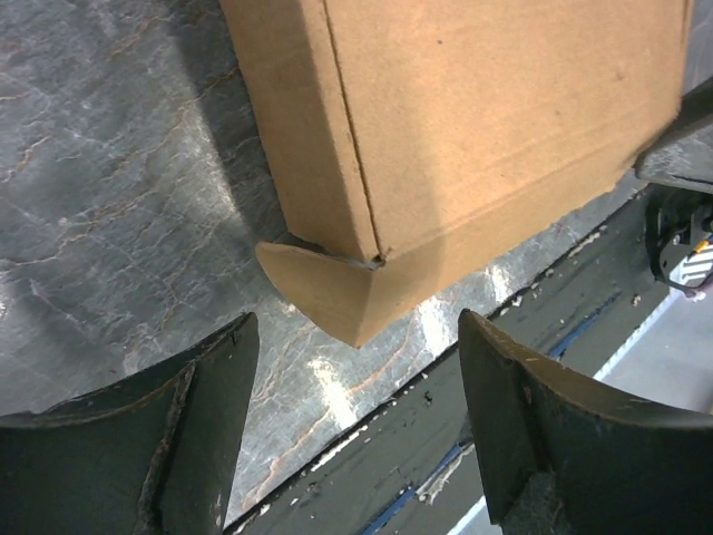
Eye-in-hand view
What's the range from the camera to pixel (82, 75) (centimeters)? 11.6 cm
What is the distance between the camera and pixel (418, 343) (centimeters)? 21.5 cm
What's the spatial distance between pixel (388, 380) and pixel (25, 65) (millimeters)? 175 mm
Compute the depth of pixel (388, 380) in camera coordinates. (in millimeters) 210 mm
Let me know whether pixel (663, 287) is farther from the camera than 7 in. Yes
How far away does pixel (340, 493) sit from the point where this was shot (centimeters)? 20.8 cm
